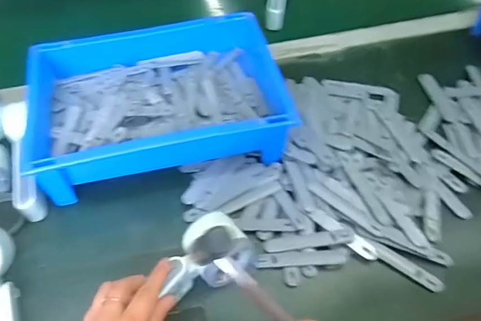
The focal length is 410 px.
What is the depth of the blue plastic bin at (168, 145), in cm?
53.4
